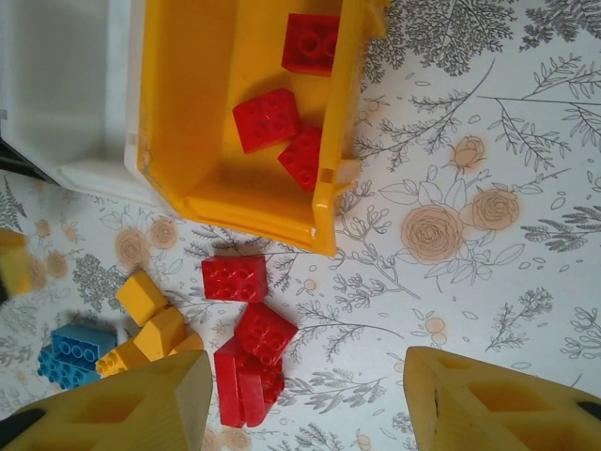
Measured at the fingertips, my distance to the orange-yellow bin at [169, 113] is 18.9 cm.
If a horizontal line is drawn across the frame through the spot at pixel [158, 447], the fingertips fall above it.
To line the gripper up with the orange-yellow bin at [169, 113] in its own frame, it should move 8.3 cm left and 3.9 cm up.
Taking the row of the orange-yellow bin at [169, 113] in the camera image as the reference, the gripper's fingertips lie below it.
